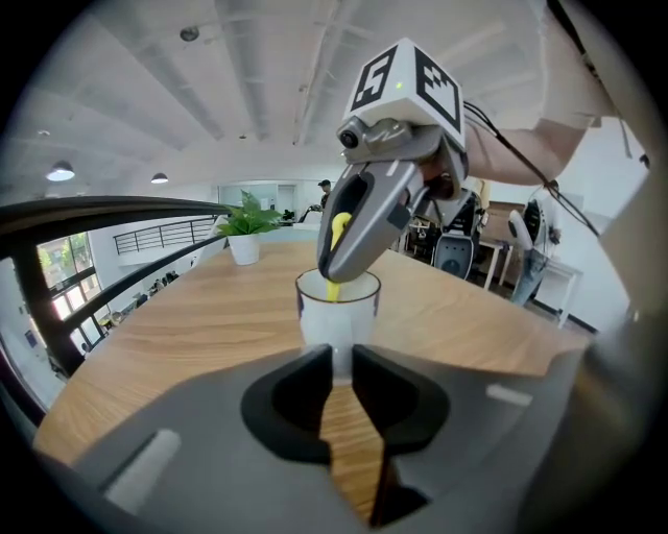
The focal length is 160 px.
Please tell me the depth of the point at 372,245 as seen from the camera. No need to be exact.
Estimated at 12 cm.
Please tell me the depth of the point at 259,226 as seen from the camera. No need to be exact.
Estimated at 46 cm.
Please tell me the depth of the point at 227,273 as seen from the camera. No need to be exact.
Estimated at 40 cm.
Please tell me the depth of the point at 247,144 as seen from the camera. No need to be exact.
Estimated at 403 cm.
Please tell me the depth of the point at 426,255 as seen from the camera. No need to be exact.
Estimated at 336 cm.
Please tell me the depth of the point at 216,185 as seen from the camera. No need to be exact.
Estimated at 433 cm.
